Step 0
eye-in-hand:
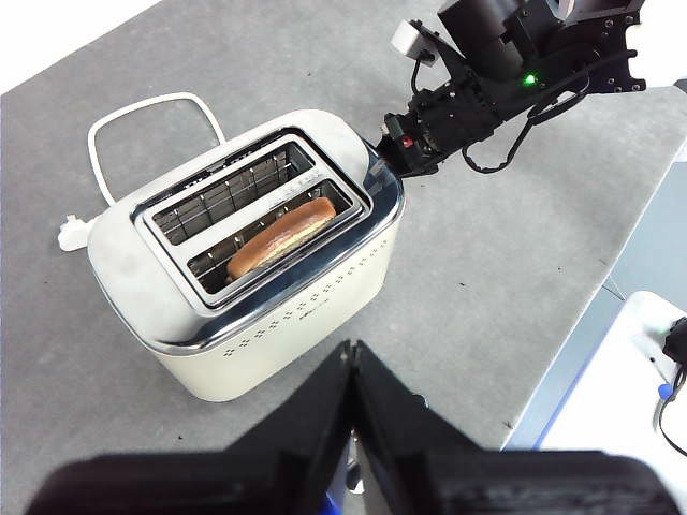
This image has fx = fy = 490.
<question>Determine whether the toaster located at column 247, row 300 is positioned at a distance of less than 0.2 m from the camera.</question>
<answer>No</answer>
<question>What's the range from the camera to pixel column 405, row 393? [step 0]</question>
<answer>0.098 m</answer>
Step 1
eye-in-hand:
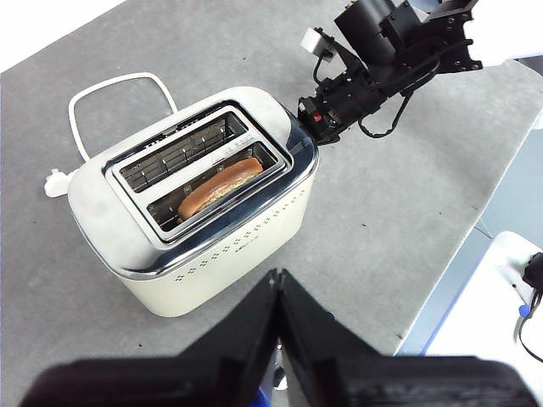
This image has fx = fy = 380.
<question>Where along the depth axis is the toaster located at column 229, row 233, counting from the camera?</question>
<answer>0.371 m</answer>
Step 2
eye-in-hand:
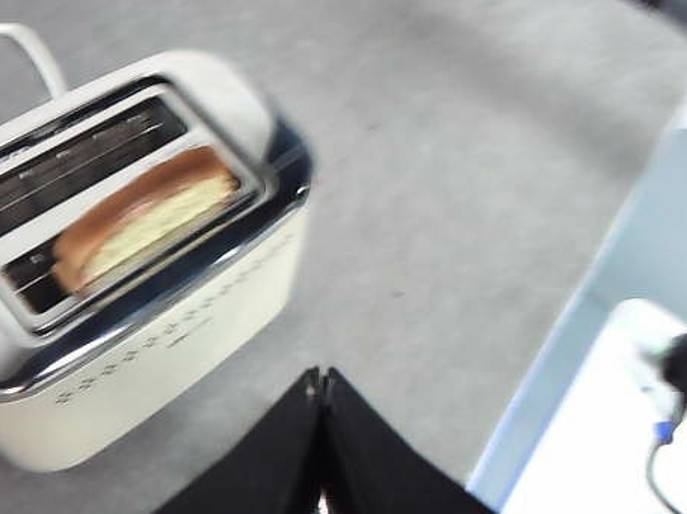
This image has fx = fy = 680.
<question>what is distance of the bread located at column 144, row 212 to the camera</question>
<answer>0.377 m</answer>
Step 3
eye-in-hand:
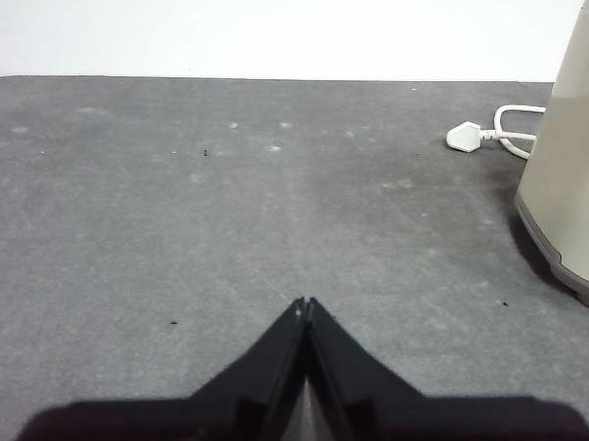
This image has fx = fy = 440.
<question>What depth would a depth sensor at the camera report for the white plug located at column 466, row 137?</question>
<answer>0.498 m</answer>
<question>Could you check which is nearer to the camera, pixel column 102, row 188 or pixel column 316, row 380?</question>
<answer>Pixel column 316, row 380</answer>
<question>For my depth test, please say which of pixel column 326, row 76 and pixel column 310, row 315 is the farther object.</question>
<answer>Pixel column 326, row 76</answer>
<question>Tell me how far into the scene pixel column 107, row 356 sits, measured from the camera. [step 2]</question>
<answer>0.365 m</answer>
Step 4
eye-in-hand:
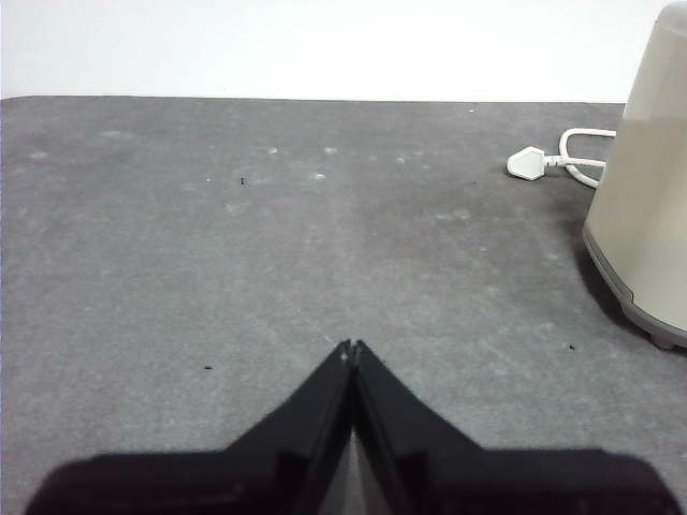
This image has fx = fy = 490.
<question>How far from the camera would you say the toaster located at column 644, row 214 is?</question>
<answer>0.291 m</answer>
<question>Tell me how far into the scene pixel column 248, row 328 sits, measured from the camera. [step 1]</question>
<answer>0.089 m</answer>
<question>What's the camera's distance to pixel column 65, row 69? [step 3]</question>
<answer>0.685 m</answer>
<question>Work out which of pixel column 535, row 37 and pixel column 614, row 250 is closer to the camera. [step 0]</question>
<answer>Pixel column 535, row 37</answer>
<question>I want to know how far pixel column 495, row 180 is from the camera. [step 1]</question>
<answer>0.636 m</answer>
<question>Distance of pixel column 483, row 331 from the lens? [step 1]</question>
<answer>0.533 m</answer>
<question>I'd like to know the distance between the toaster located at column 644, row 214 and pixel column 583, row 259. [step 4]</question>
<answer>0.095 m</answer>
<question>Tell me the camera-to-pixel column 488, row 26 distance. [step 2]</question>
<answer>0.786 m</answer>
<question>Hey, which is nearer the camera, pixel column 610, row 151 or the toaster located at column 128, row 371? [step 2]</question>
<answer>The toaster located at column 128, row 371</answer>
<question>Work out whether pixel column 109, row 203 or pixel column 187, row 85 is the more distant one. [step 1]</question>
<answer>Pixel column 187, row 85</answer>
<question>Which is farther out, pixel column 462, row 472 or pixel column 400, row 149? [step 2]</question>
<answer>Pixel column 400, row 149</answer>
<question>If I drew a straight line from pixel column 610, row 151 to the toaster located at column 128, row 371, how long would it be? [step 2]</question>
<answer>0.547 m</answer>
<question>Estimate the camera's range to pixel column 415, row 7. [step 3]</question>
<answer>0.678 m</answer>
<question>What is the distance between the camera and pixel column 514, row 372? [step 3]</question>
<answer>0.250 m</answer>
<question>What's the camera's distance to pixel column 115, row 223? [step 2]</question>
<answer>0.370 m</answer>
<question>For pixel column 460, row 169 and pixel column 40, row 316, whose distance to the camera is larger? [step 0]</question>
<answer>Pixel column 460, row 169</answer>
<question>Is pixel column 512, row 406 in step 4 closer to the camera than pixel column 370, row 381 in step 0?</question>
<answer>No</answer>
